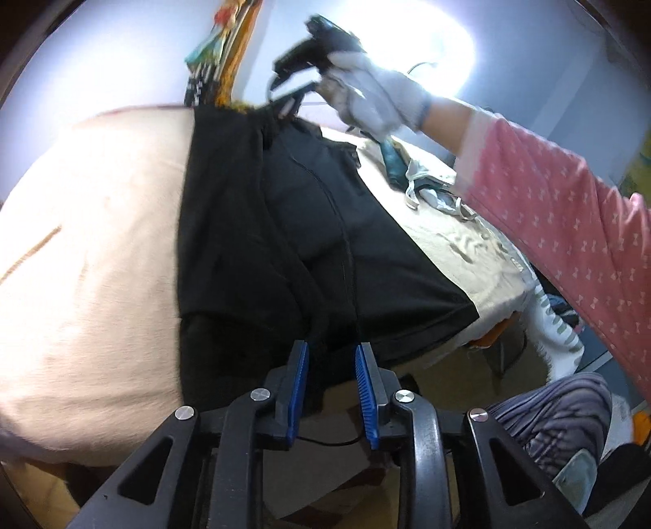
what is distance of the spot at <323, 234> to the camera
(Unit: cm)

about 23.7 cm

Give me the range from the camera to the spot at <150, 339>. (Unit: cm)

about 12.2 cm

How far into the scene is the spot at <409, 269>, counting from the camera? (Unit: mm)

about 264 mm

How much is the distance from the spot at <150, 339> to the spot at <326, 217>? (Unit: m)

about 0.202 m

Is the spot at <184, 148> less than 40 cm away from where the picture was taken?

yes

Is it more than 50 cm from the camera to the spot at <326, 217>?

no

